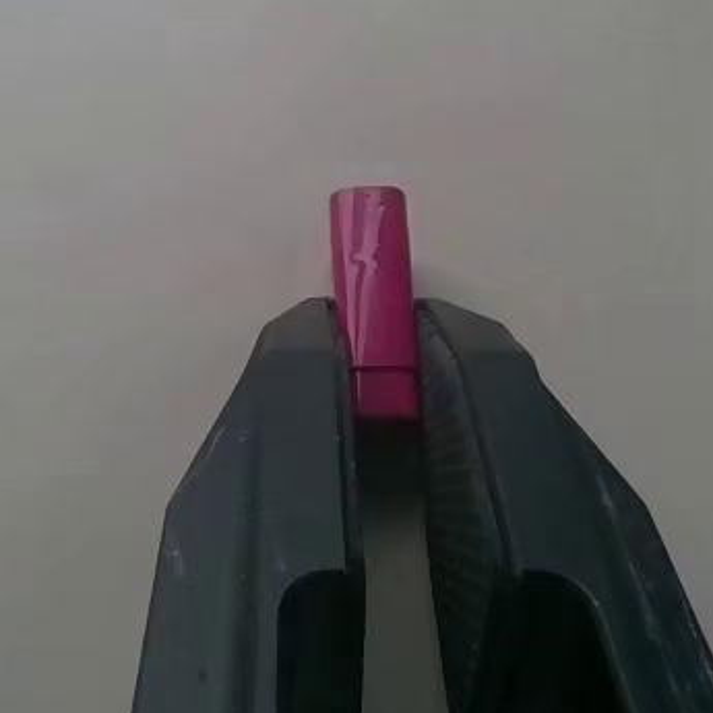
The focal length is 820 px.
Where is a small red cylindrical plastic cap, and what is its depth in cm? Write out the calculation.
Pixel: (368, 218)
Edge pixels: (366, 186), (382, 419)
Span in pixels = √((382 - 366)² + (419 - 186)²) = 234 px
Real span ≈ 2.8 cm
Distance from the camera = focal length × real span / span in pixels = 820 × 2.8 / 234 = 9.8 cm
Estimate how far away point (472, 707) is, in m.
0.07
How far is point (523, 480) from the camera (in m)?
0.07
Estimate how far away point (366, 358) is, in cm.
9.1
